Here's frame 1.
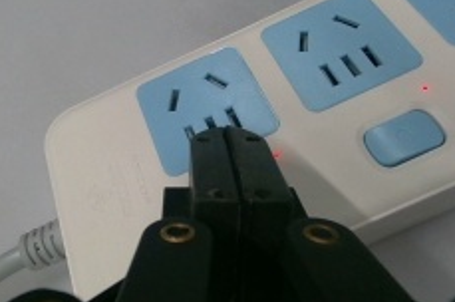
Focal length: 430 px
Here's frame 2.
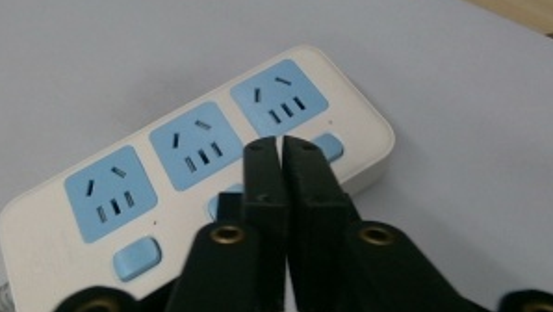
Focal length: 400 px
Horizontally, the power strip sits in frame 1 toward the right.
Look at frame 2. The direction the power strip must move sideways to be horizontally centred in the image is right.
